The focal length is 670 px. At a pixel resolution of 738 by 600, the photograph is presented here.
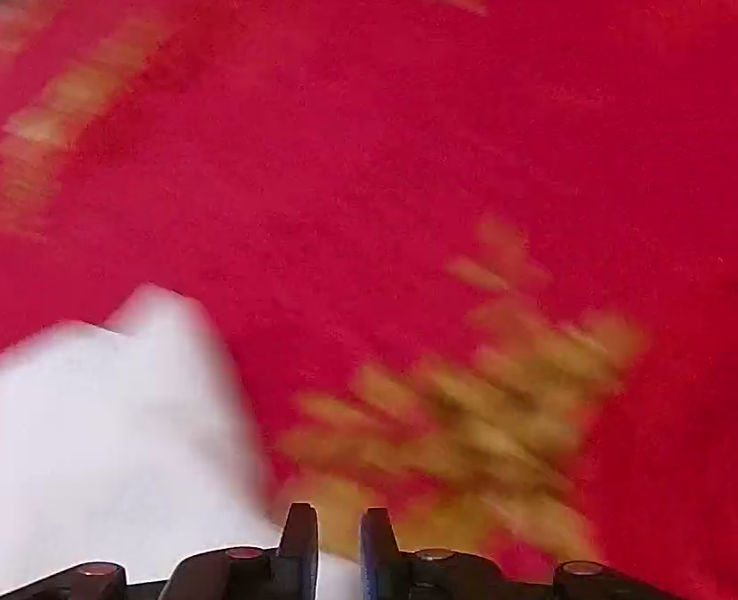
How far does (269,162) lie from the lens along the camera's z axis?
0.377m

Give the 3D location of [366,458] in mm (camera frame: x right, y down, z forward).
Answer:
(-1, 55, 230)

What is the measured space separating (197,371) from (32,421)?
0.333 ft

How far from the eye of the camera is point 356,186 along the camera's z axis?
332 mm

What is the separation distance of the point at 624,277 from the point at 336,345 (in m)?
0.116

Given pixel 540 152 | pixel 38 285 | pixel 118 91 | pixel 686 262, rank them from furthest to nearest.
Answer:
pixel 118 91 > pixel 38 285 > pixel 540 152 > pixel 686 262

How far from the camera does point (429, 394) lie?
9.38 inches

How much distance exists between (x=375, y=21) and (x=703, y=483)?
0.385m

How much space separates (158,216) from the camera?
38.6 centimetres

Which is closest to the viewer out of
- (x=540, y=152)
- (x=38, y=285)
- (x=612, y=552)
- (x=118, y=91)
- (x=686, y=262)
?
(x=612, y=552)

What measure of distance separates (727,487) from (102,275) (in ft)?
1.093

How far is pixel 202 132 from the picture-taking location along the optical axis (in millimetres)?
435

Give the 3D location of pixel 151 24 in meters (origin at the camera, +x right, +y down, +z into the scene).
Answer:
(-0.224, -0.295, 0.642)

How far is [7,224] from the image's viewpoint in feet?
1.566

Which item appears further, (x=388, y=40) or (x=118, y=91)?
(x=118, y=91)

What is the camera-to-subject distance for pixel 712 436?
0.616 feet

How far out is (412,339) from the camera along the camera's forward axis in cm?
25.7

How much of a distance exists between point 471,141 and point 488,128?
0.038ft

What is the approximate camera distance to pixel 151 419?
0.244 meters

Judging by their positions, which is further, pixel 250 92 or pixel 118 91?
pixel 118 91

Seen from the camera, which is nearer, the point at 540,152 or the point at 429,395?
the point at 429,395

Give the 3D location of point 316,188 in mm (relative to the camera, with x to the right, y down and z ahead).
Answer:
(-27, -58, 344)

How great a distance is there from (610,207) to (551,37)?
0.153m
